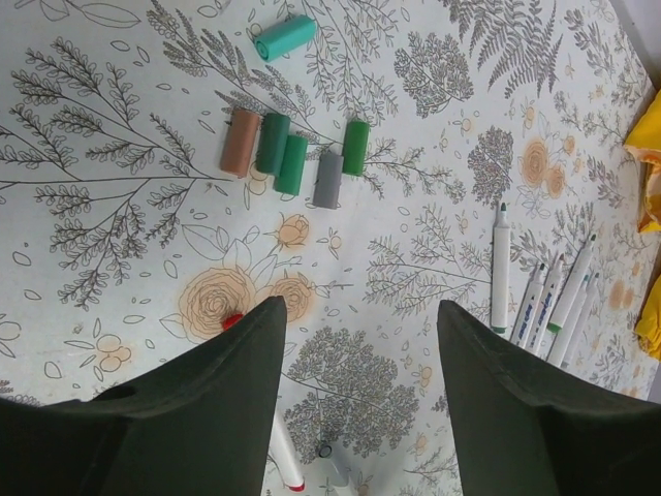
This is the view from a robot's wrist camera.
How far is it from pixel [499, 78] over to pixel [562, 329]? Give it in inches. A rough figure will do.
I get 11 inches.

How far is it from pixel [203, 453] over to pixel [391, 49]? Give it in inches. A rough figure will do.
I get 10 inches.

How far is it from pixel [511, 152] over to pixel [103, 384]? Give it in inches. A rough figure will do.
I get 12 inches.

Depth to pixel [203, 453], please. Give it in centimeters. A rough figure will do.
I'd say 8 centimeters.

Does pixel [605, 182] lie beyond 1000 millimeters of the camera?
no

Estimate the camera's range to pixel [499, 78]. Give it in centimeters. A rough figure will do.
Around 32 centimeters.

